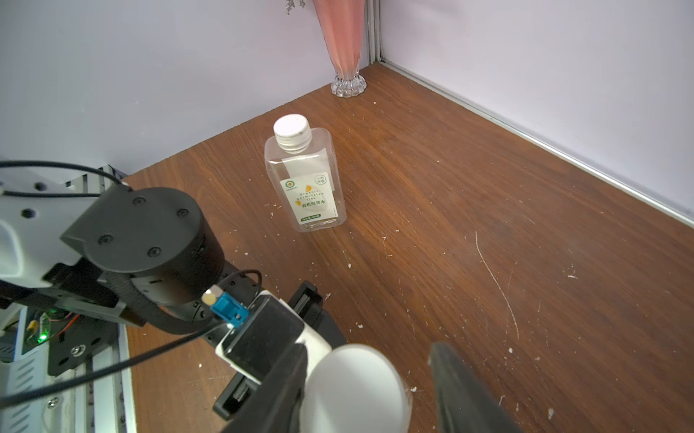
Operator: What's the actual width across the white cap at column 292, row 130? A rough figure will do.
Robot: Probably around 4 cm.
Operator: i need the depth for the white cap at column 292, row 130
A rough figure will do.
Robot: Close to 27 cm.
